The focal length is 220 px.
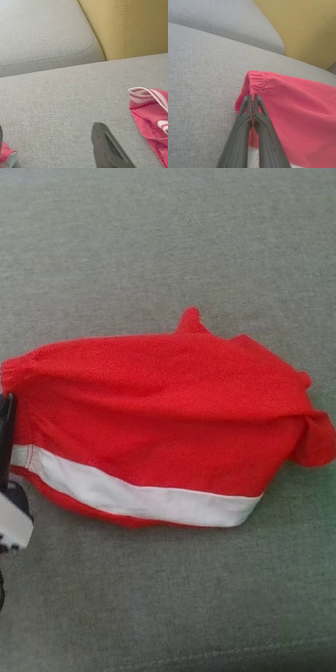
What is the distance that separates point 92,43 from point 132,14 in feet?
0.51

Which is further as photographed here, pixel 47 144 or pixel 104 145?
pixel 47 144

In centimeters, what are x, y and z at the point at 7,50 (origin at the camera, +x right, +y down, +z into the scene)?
(-21.7, -9.8, 62.6)

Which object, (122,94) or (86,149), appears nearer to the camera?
(86,149)

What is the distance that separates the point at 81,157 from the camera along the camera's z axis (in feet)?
0.76

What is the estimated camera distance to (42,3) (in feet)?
3.41

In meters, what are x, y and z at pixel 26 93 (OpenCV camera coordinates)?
(-0.093, 0.014, 0.356)

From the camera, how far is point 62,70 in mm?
434

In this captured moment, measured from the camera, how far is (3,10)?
40.90 inches

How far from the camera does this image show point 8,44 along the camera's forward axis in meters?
0.65

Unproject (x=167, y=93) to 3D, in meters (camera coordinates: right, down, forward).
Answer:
(0.089, 0.012, 0.261)

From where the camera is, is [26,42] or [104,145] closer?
[104,145]

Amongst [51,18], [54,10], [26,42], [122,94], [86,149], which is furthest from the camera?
[54,10]

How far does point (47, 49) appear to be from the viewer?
2.029 feet

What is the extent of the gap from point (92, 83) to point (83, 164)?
0.543 feet

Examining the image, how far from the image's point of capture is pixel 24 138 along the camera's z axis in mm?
258

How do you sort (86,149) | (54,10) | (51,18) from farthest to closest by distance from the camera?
(54,10) > (51,18) > (86,149)

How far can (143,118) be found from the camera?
10.42 inches

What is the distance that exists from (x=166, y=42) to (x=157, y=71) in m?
0.20

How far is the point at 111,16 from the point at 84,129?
0.39m

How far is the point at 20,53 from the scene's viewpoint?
0.61m

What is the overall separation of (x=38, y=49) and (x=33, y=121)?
371 millimetres

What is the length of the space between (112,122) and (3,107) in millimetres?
161
